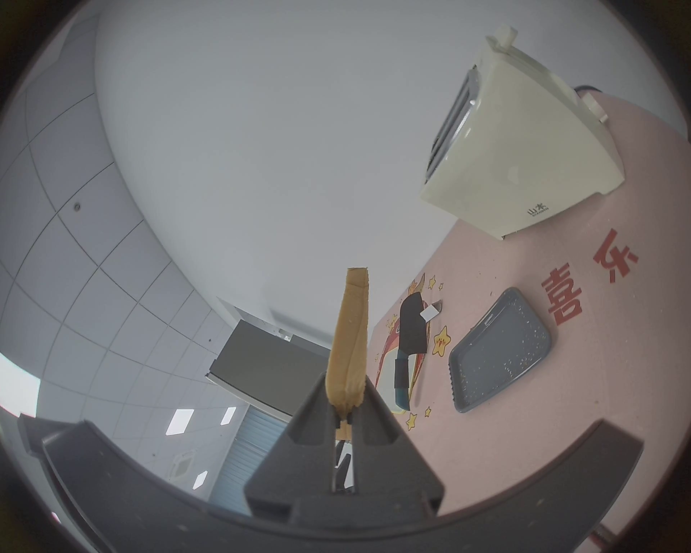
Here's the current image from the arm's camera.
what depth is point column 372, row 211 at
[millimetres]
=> 529mm
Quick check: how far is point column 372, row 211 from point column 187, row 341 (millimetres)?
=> 3100mm
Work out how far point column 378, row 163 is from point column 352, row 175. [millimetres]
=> 78mm
